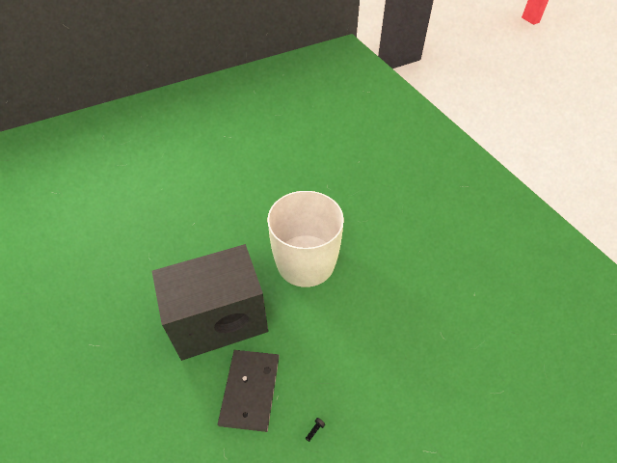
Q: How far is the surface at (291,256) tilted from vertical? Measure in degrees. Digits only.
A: 1
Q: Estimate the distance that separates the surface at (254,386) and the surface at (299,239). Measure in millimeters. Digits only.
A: 208
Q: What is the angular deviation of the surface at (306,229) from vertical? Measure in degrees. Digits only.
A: 7
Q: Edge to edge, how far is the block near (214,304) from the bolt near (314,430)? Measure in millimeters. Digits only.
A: 116
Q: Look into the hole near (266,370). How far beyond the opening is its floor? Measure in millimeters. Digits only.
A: 4
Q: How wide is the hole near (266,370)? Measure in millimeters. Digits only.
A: 9
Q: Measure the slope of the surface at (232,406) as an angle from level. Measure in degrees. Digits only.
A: 0
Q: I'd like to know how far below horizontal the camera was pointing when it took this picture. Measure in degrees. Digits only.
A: 51
